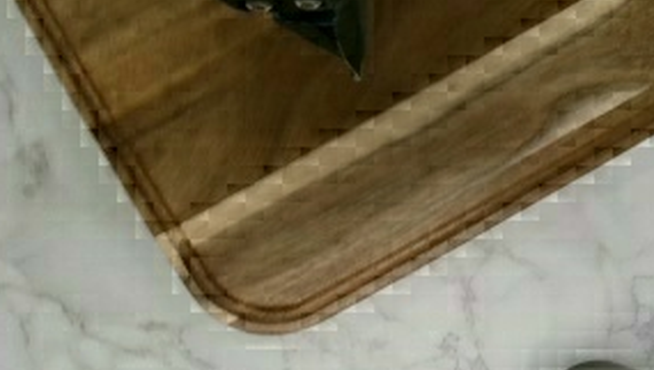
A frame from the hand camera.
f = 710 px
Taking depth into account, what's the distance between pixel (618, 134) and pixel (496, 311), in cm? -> ~12.6 centimetres
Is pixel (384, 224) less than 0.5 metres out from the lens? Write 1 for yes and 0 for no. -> 1
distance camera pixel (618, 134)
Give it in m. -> ~0.403 metres
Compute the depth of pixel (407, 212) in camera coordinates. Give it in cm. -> ~40.8 centimetres
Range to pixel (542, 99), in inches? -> ~15.9 inches
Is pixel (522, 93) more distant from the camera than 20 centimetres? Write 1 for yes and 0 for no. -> 1
